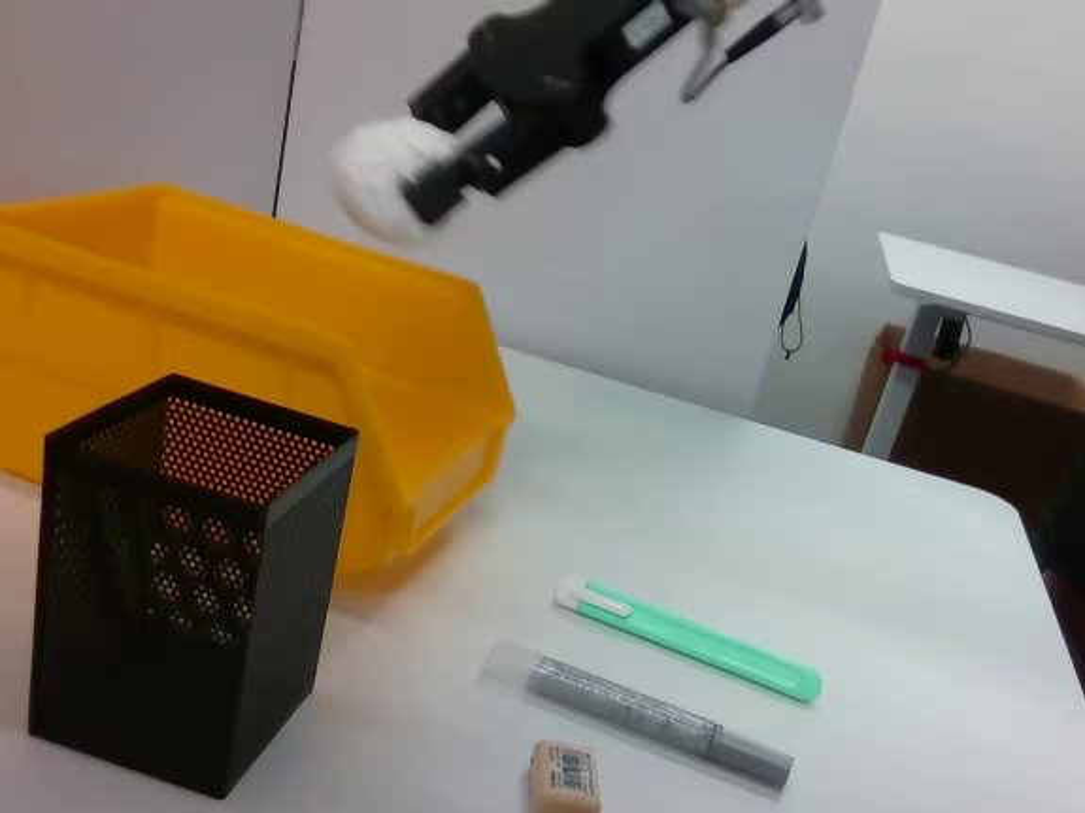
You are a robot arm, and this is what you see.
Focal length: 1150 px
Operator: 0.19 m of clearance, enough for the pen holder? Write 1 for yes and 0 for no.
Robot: 1
